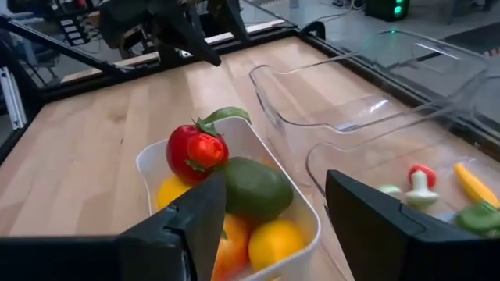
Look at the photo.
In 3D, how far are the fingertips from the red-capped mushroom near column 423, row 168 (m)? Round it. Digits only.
0.26
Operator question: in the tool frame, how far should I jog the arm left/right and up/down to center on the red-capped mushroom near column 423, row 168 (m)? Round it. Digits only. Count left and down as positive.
(-0.19, 0.08)
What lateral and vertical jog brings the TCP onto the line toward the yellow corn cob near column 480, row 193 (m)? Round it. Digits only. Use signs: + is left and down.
(-0.23, 0.09)
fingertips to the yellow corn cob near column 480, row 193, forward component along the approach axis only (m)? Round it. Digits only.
0.13
